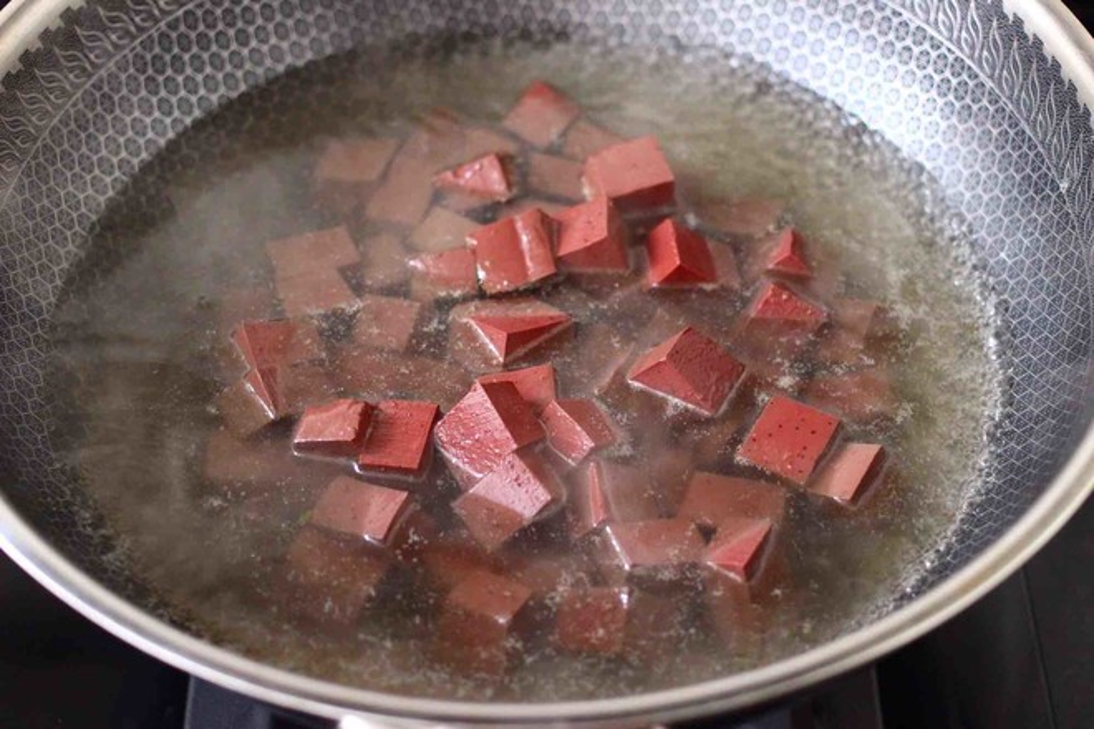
how wide would u say the dark red cube at pixel [788, 439] is 2.4 centimetres
How far away from the viewer does the dark red cube at pixel [788, 439] sit? That's 47.4 centimetres.
What is the distance between the dark red cube at pixel [788, 439] and the pork blood cube at pixel [688, 371], measured point to point? Approximately 3.2 centimetres.
Looking at this photo, what's the depth of the pork blood cube at pixel [688, 371]? Close to 48.2 centimetres.
